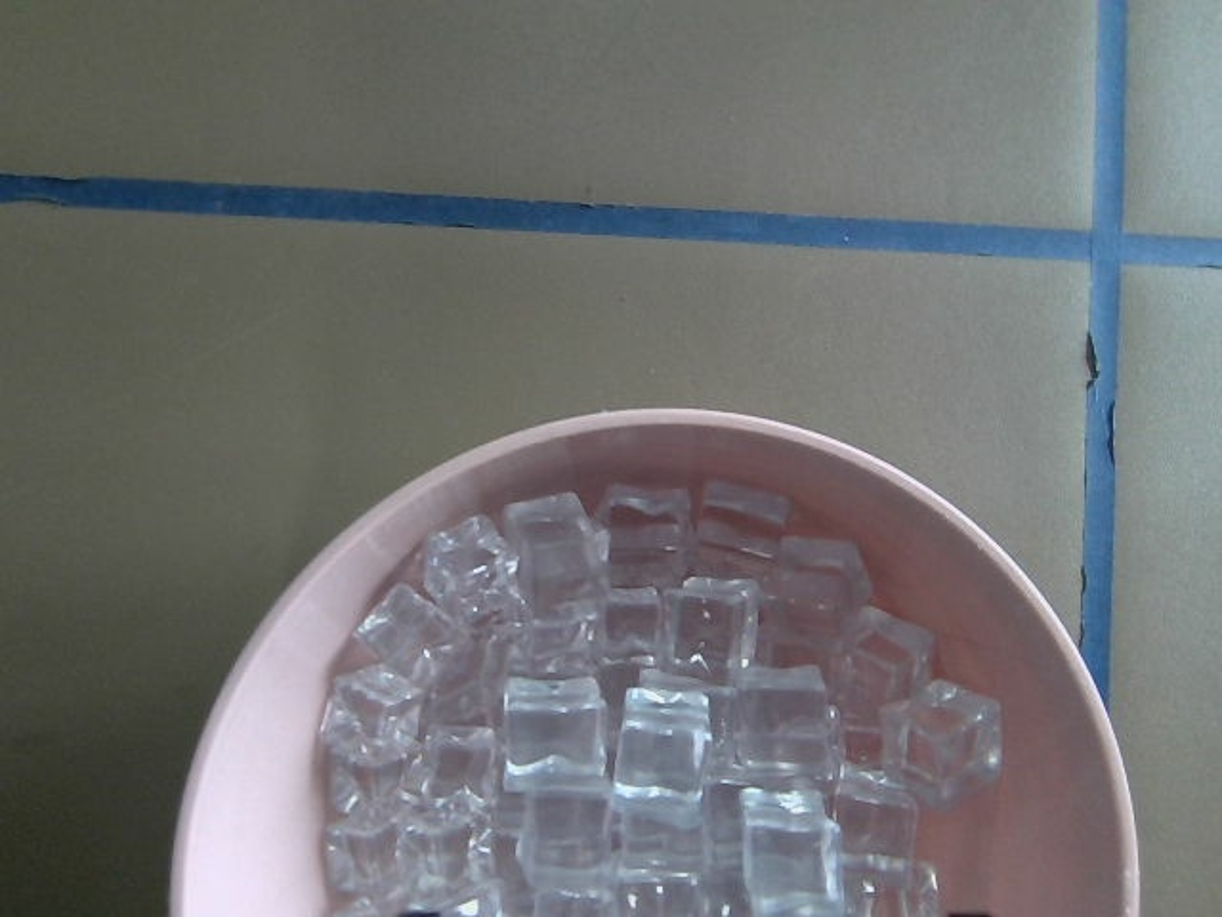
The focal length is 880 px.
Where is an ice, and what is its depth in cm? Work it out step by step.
Position in the image: (940, 734)
Edge pixels: (942, 681), (942, 807)
Apparent size = 807 - 681 = 126 px
Actual size ≈ 3.2 cm
Distance from the camera = focal length · actual size / apparent size = 880 · 3.2 / 126 = 22.3 cm
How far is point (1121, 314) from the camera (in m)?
0.296
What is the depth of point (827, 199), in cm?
29.2
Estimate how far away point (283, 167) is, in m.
0.285
